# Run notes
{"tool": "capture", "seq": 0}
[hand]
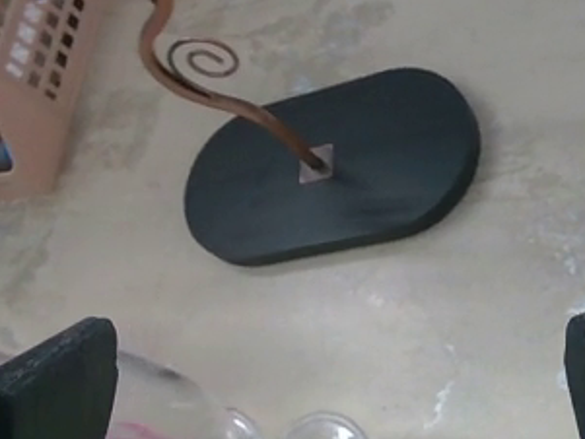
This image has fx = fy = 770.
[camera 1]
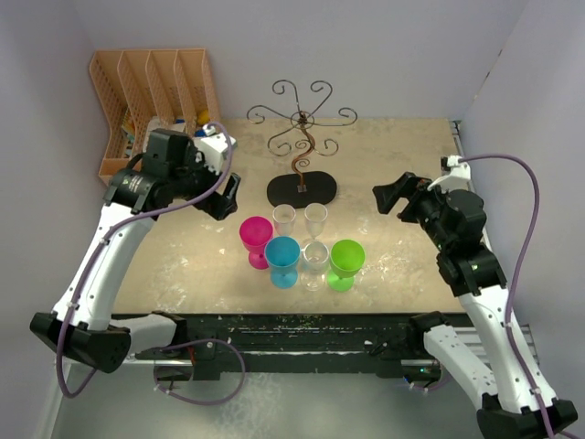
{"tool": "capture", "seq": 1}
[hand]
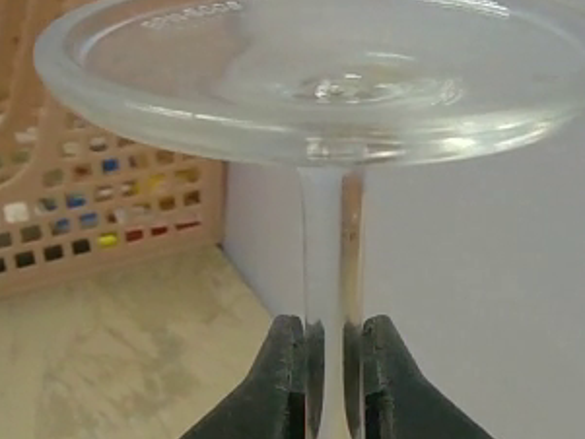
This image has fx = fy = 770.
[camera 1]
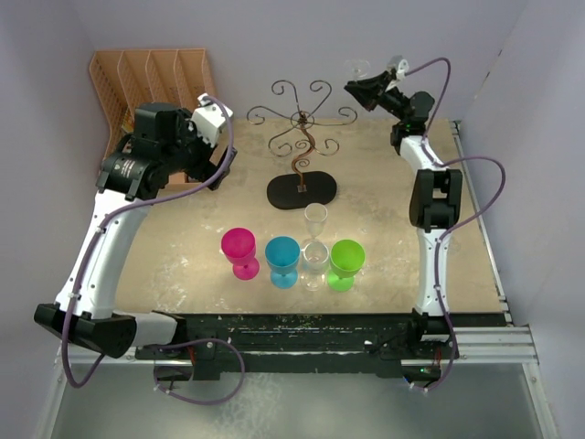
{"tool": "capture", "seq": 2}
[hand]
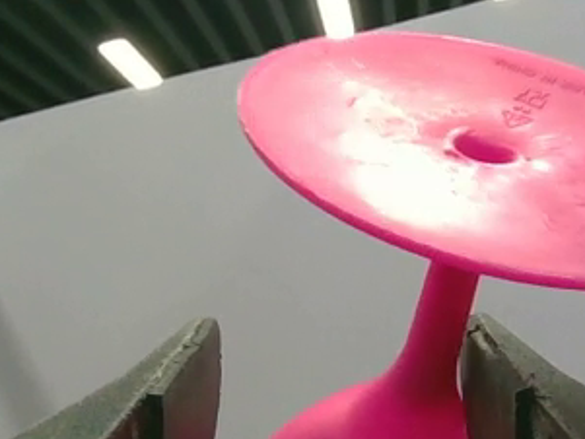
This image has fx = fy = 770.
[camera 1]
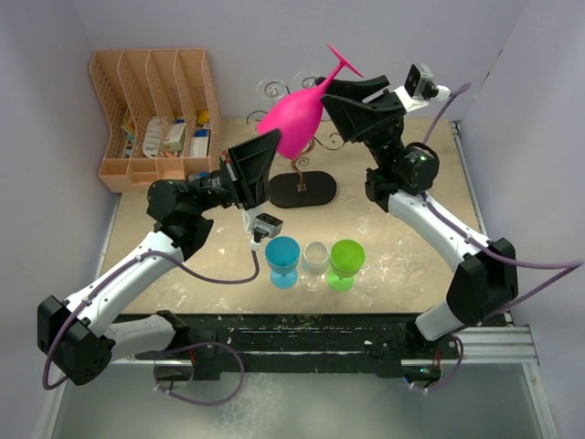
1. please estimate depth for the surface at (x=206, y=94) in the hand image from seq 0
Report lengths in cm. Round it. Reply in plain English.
The camera is separated from the surface at (x=206, y=94) in the hand image from seq 0 by 45 cm.
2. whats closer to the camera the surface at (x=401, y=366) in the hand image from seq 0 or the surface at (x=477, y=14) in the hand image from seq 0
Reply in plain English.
Of the two, the surface at (x=401, y=366) in the hand image from seq 0 and the surface at (x=477, y=14) in the hand image from seq 0, the one nearest the camera is the surface at (x=401, y=366) in the hand image from seq 0.
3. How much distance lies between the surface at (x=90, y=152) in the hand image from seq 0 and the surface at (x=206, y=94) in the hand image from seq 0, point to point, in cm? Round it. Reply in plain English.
The vector from the surface at (x=90, y=152) in the hand image from seq 0 to the surface at (x=206, y=94) in the hand image from seq 0 has a length of 26 cm.
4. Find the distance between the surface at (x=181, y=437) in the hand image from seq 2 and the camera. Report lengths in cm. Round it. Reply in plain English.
Judging by eye, the surface at (x=181, y=437) in the hand image from seq 2 is 11 cm from the camera.
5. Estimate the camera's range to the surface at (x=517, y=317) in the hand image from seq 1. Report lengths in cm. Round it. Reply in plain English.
The camera sees the surface at (x=517, y=317) in the hand image from seq 1 at a depth of 34 cm.
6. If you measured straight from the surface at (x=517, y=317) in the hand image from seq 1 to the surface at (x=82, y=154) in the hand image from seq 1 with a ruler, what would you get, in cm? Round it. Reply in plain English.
The real-world distance between the surface at (x=517, y=317) in the hand image from seq 1 and the surface at (x=82, y=154) in the hand image from seq 1 is approximately 34 cm.
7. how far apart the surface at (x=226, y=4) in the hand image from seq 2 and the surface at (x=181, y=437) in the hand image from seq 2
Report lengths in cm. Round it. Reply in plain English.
The 3D distance between the surface at (x=226, y=4) in the hand image from seq 2 and the surface at (x=181, y=437) in the hand image from seq 2 comes to 341 cm.
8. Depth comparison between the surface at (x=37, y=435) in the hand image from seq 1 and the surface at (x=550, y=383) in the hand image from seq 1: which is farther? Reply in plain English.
Of the surface at (x=37, y=435) in the hand image from seq 1 and the surface at (x=550, y=383) in the hand image from seq 1, the camera is farther from the surface at (x=37, y=435) in the hand image from seq 1.
